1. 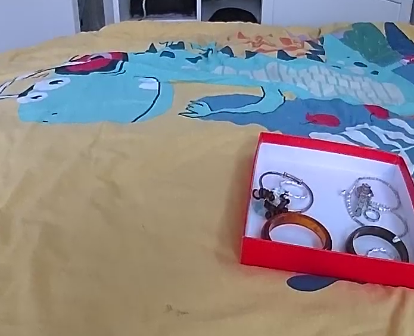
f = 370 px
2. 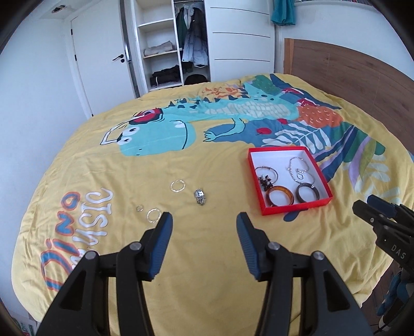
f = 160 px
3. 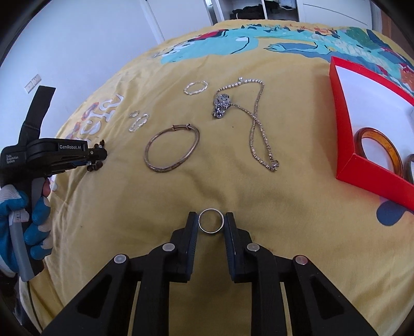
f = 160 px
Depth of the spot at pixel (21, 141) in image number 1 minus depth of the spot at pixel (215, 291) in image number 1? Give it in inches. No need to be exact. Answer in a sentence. The spot at pixel (21, 141) in image number 1 is farther from the camera than the spot at pixel (215, 291) in image number 1 by 10 inches.
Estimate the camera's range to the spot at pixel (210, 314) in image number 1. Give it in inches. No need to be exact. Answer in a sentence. The distance between the lens and the spot at pixel (210, 314) in image number 1 is 12 inches.
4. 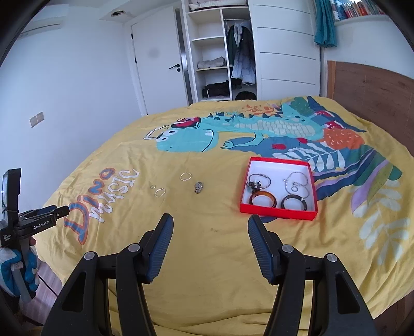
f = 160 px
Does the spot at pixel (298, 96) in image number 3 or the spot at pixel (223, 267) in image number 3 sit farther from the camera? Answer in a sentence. Ranking the spot at pixel (298, 96) in image number 3 and the spot at pixel (223, 267) in image number 3 by depth, the farther comes out as the spot at pixel (298, 96) in image number 3.
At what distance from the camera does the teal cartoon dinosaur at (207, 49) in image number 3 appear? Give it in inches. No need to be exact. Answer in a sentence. The teal cartoon dinosaur at (207, 49) in image number 3 lies at roughly 14 inches from the camera.
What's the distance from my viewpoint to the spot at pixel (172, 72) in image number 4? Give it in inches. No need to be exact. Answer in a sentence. Seen from the camera, the spot at pixel (172, 72) in image number 4 lies at a depth of 71 inches.
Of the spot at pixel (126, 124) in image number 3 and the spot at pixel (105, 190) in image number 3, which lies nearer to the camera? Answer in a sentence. Between the spot at pixel (105, 190) in image number 3 and the spot at pixel (126, 124) in image number 3, the nearer to the camera turns out to be the spot at pixel (105, 190) in image number 3.
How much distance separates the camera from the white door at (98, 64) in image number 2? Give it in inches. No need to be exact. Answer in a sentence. Looking through the camera, the white door at (98, 64) in image number 2 is about 52 inches away.
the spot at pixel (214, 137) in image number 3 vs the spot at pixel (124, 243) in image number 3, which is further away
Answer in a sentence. Between the spot at pixel (124, 243) in image number 3 and the spot at pixel (214, 137) in image number 3, the one that lies farther from the camera is the spot at pixel (214, 137) in image number 3.
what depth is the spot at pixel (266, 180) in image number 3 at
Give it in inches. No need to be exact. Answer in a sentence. The spot at pixel (266, 180) in image number 3 is at a depth of 5 inches.
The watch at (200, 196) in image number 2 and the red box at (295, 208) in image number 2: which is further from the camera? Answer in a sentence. From the camera's viewpoint, the farther of the watch at (200, 196) in image number 2 and the red box at (295, 208) in image number 2 is the watch.
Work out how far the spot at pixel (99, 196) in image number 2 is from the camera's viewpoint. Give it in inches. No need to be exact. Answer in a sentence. Seen from the camera, the spot at pixel (99, 196) in image number 2 lies at a depth of 16 inches.
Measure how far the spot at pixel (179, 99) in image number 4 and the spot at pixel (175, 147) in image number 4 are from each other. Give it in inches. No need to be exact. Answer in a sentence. The distance separating the spot at pixel (179, 99) in image number 4 and the spot at pixel (175, 147) in image number 4 is roughly 66 inches.
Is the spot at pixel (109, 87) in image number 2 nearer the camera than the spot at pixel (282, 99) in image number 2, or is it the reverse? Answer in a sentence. Of the spot at pixel (109, 87) in image number 2 and the spot at pixel (282, 99) in image number 2, the lower depth value goes to the spot at pixel (282, 99) in image number 2.
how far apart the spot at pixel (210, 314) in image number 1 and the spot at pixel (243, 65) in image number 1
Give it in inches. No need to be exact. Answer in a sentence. The spot at pixel (243, 65) in image number 1 lies at a distance from the spot at pixel (210, 314) in image number 1 of about 27 inches.
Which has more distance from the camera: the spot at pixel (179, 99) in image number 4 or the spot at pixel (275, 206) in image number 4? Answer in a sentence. For the spot at pixel (275, 206) in image number 4 versus the spot at pixel (179, 99) in image number 4, the deeper object is the spot at pixel (179, 99) in image number 4.
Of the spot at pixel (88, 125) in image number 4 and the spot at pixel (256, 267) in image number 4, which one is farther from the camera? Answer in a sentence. Comparing the spot at pixel (88, 125) in image number 4 and the spot at pixel (256, 267) in image number 4, the more distant object is the spot at pixel (88, 125) in image number 4.
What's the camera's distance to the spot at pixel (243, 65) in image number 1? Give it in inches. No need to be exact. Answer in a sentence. The range from the camera to the spot at pixel (243, 65) in image number 1 is 34 inches.
